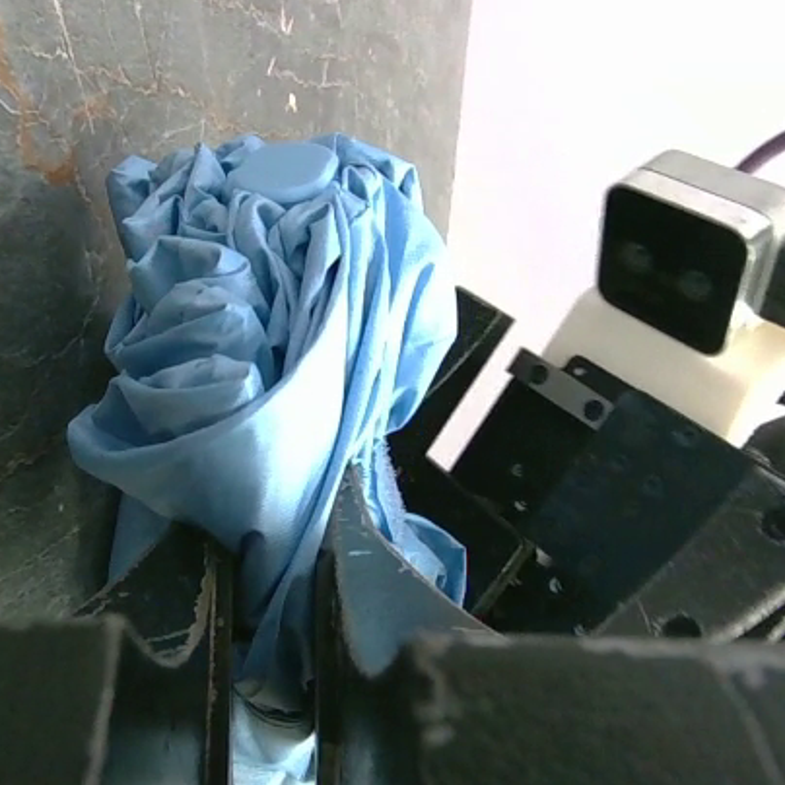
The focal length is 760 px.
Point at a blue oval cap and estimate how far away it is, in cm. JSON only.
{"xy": [290, 173], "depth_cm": 11.6}
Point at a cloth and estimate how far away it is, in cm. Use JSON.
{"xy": [282, 331], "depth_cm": 10.4}
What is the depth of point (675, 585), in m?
0.166
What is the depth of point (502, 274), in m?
0.742
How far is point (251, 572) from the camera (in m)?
0.104
